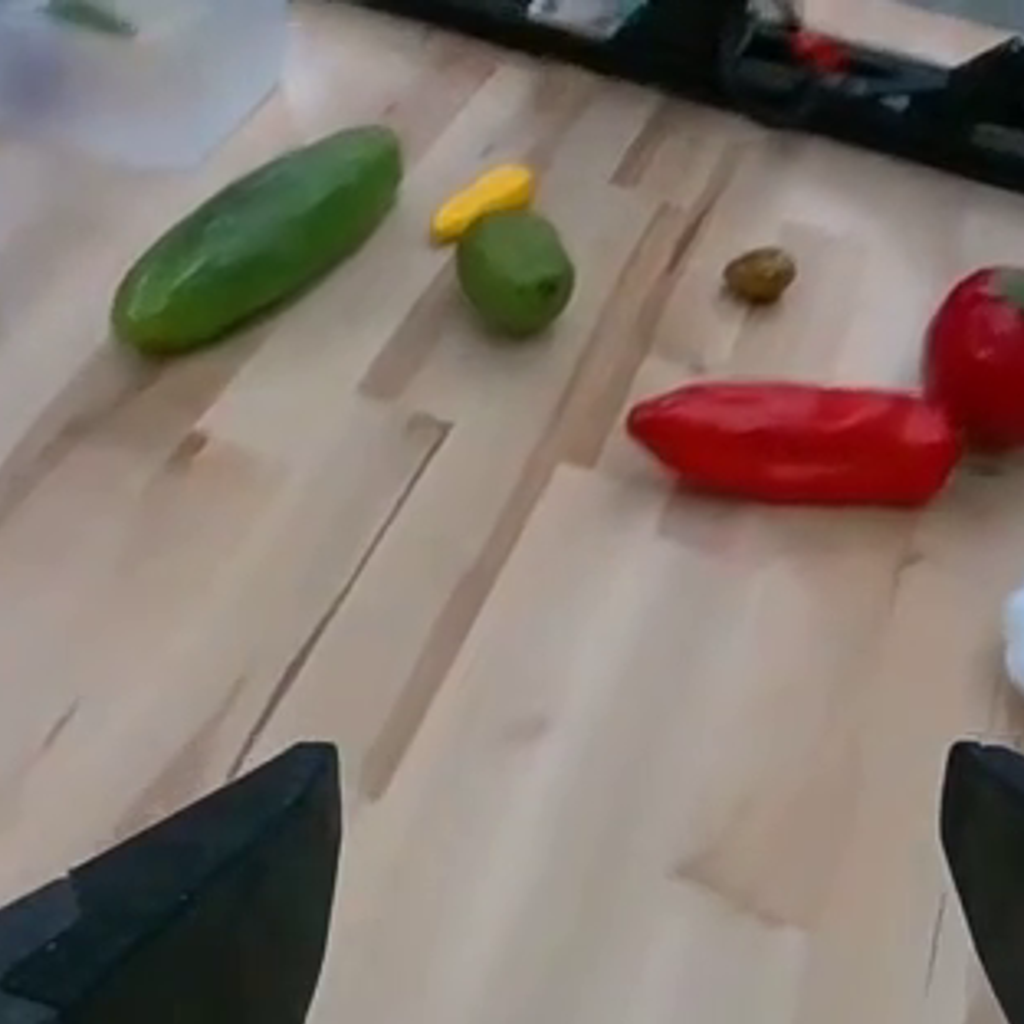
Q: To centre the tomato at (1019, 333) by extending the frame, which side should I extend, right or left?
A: right
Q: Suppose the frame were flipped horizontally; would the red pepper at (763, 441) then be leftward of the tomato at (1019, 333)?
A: no
